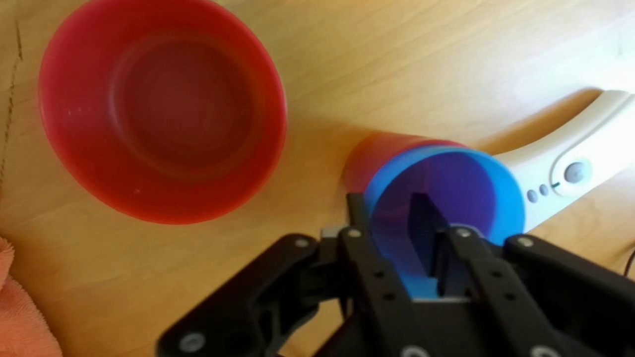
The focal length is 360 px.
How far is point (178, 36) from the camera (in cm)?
21.5
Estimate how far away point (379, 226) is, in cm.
23.5
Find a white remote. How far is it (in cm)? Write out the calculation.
Position in the image: (558, 166)
Edge pixels: (559, 128), (593, 187)
Span in pixels = sqrt((593 - 559)**2 + (187 - 128)**2) = 68 px
Real span ~ 4.5 cm
Depth = focal length * real span / span in pixels = 360 * 4.5 / 68 = 23.8 cm
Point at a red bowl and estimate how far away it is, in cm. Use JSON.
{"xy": [164, 105], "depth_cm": 22.9}
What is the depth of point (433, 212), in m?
0.144
